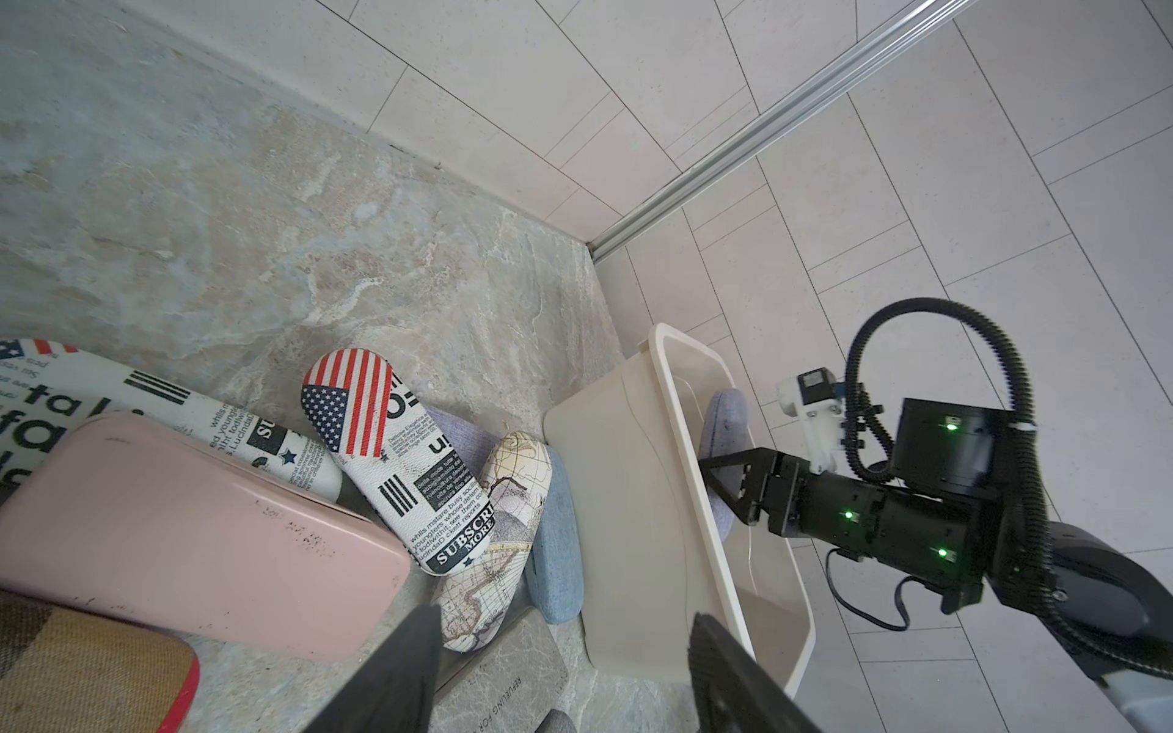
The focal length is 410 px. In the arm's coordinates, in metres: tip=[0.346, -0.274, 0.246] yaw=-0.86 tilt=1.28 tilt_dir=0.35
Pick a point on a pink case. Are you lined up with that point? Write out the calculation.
Pink case: at (153, 532)
Going straight down, the gripper lands at: (242, 670)
Offset right in the picture: about -0.065 m
Offset up in the picture: about 0.041 m
Picture right, in the arm's axes = (cos(yaw), sin(yaw)) = (cos(-0.86), sin(-0.86)) = (0.652, -0.758)
Picture up, in the arm's axes = (-sin(yaw), cos(yaw)) = (0.758, 0.652)
Move = offset right * picture right + offset up * picture up = -0.065 * (0.652, -0.758) + 0.041 * (0.758, 0.652) = (-0.011, 0.076) m
New position = tip + move = (0.346, -0.274) + (-0.011, 0.076) = (0.335, -0.198) m
Distance to move = sqrt((-0.011)^2 + 0.076^2) = 0.077 m
Lined up (within 0.02 m)? 0.077 >= 0.02, so no
